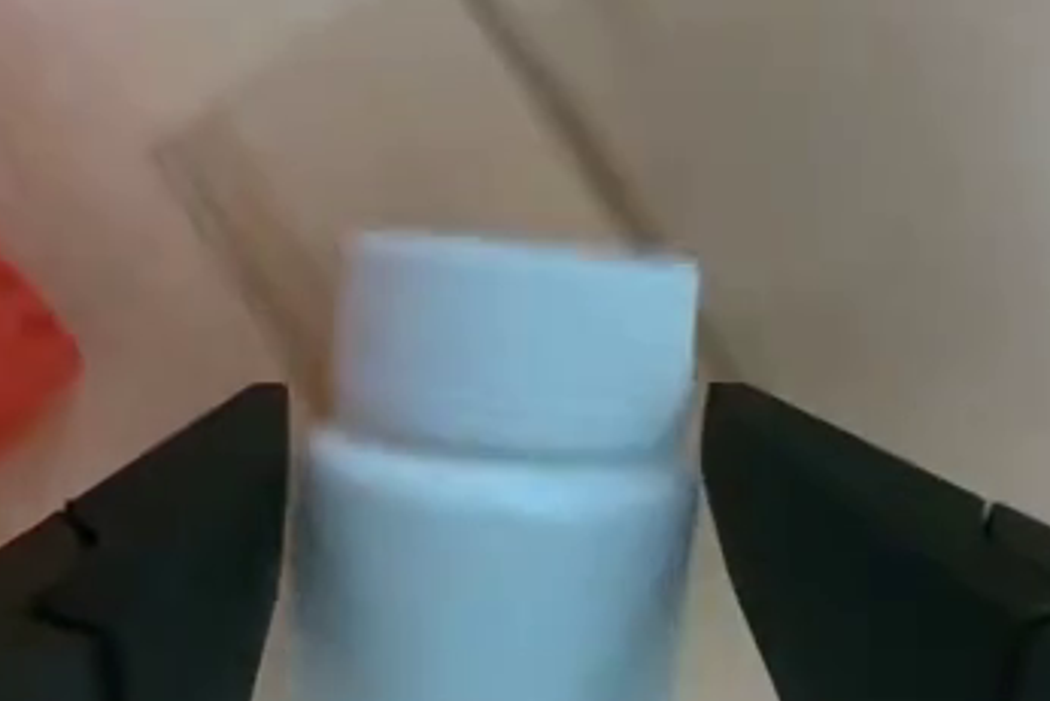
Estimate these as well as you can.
Prompt: Compared with the white cap @ <514, 344>, does the white bottle @ <496, 502> have more room between it and the photo's top edge?
Response: yes

Prompt: If pixels are streamed from the bottom row upward, does the white bottle @ <496, 502> arrive after the white cap @ <514, 344>?
Response: no

